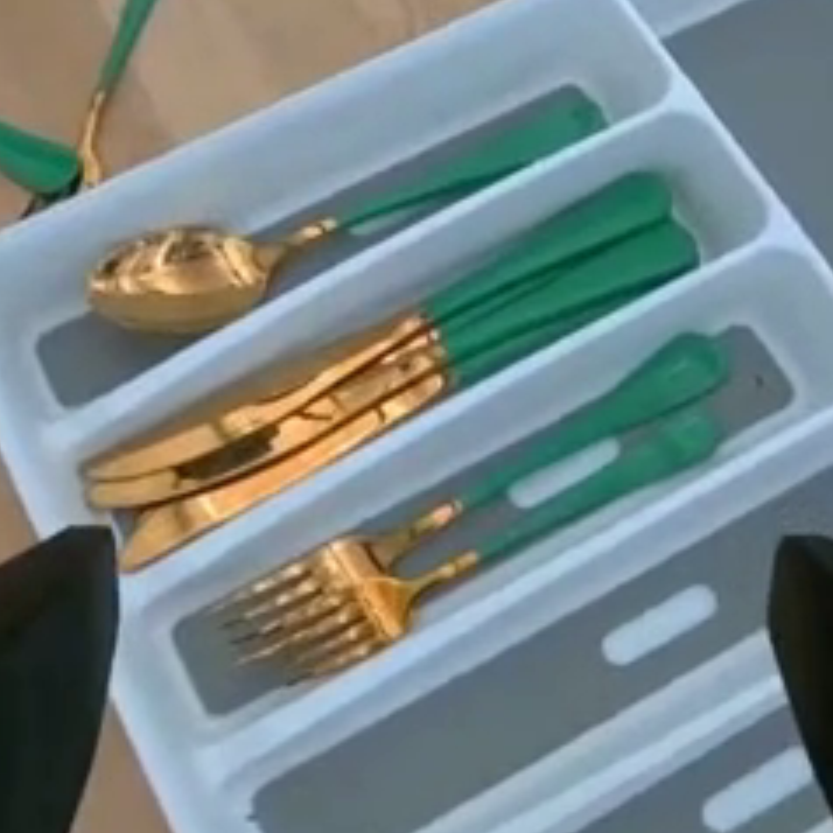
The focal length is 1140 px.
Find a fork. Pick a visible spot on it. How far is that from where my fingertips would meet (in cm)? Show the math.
Where the fingertips would meet: at (449, 565), depth ≈ 10.9 cm
Fork: at (323, 610), depth ≈ 36.6 cm
Ahead = object depth - fingertip depth = 36.6 - 10.9 = 25.7 cm
Right of the fingertips ≈ -1.6 cm
Down from the fingertips ≈ 5.9 cm
Distance = √(ahead² + right² + down²) = √(25.7² + (-1.6)² + 5.9²) = 26.4 cm
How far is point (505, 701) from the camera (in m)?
0.36
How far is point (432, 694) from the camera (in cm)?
36.5
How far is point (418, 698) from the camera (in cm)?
36.4
